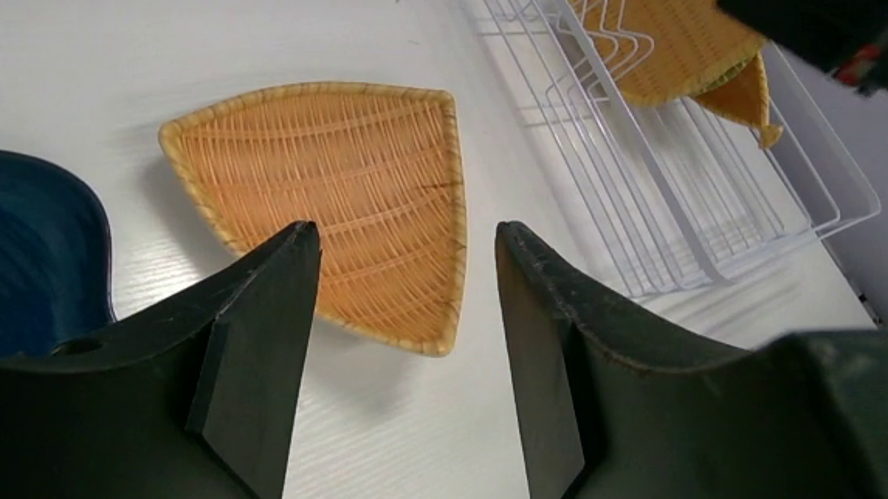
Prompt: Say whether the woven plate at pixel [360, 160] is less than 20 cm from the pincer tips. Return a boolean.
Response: False

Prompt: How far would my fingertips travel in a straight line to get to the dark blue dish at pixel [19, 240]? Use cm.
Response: 28.3 cm

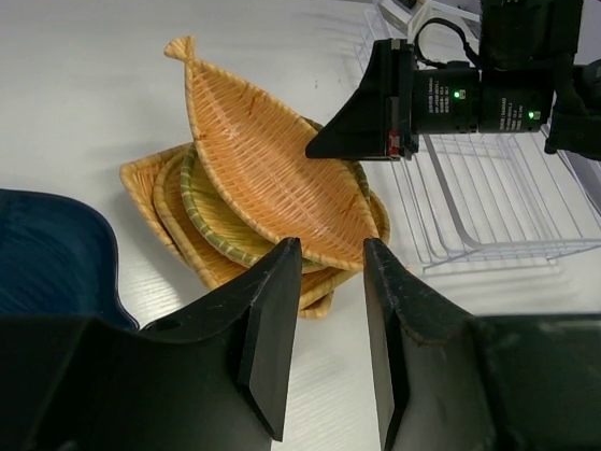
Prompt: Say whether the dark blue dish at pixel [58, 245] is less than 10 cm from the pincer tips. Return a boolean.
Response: False

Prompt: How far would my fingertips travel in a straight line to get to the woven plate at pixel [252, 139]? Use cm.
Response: 29.4 cm

